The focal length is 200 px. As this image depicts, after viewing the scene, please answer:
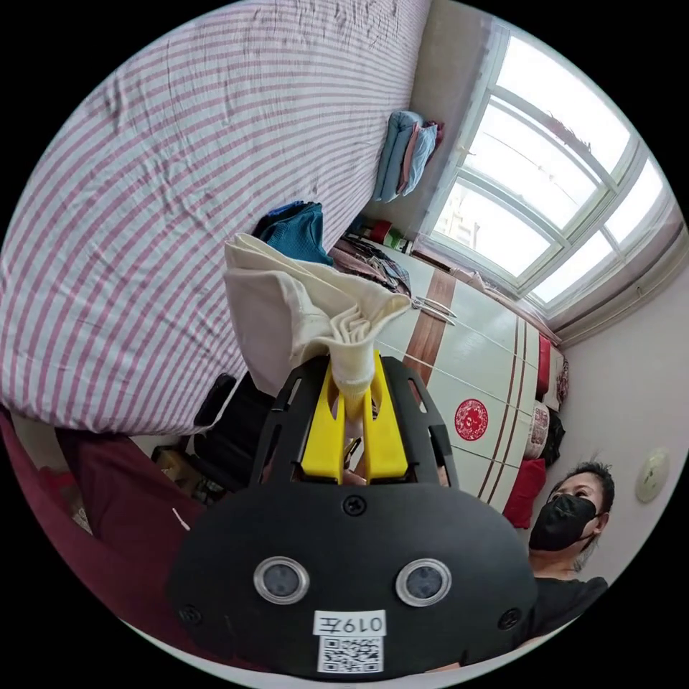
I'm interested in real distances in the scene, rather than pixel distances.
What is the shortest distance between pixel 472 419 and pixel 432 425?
4.317ft

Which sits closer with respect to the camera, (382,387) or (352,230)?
(382,387)

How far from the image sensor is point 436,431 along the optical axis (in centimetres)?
7.1

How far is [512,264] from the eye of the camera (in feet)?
4.86

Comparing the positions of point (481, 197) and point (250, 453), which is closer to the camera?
point (250, 453)

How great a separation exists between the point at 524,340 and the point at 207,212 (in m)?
1.97

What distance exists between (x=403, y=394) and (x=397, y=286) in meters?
1.26

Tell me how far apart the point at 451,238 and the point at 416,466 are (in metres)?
2.14

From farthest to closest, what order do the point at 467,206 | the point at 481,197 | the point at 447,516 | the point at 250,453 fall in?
the point at 467,206
the point at 481,197
the point at 250,453
the point at 447,516

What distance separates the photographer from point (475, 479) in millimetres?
969

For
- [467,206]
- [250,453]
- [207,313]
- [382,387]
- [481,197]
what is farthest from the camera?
[467,206]

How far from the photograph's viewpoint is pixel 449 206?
53.05 inches

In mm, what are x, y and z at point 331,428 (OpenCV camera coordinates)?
(-7, 31, 75)

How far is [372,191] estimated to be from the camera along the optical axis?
845 millimetres

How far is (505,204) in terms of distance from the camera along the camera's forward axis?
100.0 cm

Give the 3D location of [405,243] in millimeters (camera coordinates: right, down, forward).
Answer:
(471, -876, 1530)

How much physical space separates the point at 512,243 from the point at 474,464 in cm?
181.3

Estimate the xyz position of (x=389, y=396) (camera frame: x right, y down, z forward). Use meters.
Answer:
(0.018, 0.021, 0.087)

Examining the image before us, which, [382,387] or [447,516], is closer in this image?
[447,516]

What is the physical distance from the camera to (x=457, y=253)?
158.5cm

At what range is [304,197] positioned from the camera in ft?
1.46

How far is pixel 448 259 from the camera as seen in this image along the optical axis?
5.392ft

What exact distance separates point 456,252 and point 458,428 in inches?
58.72
